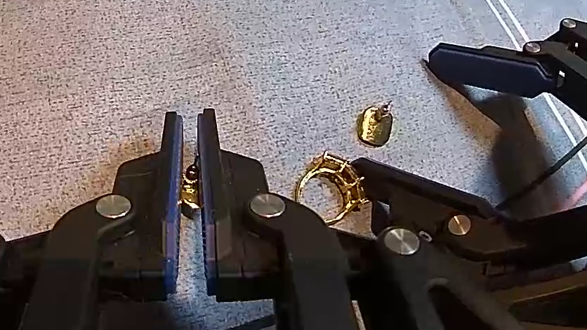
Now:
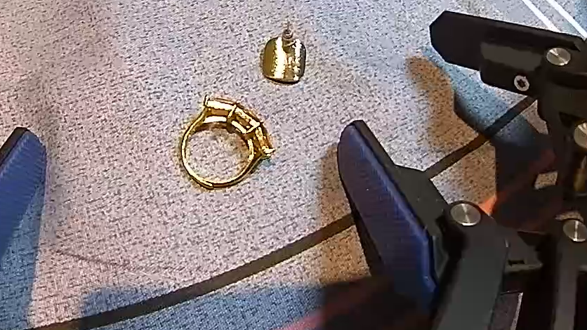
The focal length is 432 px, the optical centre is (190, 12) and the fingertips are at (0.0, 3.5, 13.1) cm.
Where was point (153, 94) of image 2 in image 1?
[279, 142]
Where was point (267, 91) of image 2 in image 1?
[359, 151]
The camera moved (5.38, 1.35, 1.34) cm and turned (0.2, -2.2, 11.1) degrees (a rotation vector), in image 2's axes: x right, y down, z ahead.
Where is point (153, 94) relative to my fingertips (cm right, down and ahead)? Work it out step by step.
Same point in image 1: (279, 142)
Lens distortion: small
Corrected for the turn = (279, 142) rotated by (-0.2, 2.2, -11.1) degrees = (320, 124)
Parallax in x = 320 - 153 = 167 px
Pixels from centre = 320 - 190 = 130 px
Depth = (focal length × move right - pixels from centre × move ahead) / parallax = (432 × 5.38 - 130 × 1.34) / 167 = (2324.16 - 174.2) / 167 = 2149.96 / 167 = 12.9 cm
Right of the camera = (x - centre x) × depth / focal length = (153 - 190) × 12.9 / 432 = -1.1 cm
Down from the camera = (y - centre y) × depth / focal length = (94 - 12) × 12.9 / 432 = 2.4 cm
From the fingertips = (right, down, depth) - fingertips = (-1.1, 2.4, 12.9) - (0.0, 3.5, 13.1) = (-1.1, -1.1, -0.2) cm
If I closed now, would that point be between the fingertips? maybe
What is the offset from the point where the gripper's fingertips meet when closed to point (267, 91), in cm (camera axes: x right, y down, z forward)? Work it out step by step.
Same point in image 1: (359, 151)
Lens distortion: too large to triangulate
Depth by eye ≈ 12.8 cm
Right of the camera = (x - centre x) × depth / focal length = (267 - 190) × 12.8 / 432 = 2.3 cm
Down from the camera = (y - centre y) × depth / focal length = (91 - 12) × 12.8 / 432 = 2.3 cm
From the fingertips = (right, down, depth) - fingertips = (2.3, 2.3, 12.8) - (0.0, 3.5, 13.1) = (2.3, -1.2, -0.3) cm
If I closed now, would that point be between the fingertips? maybe
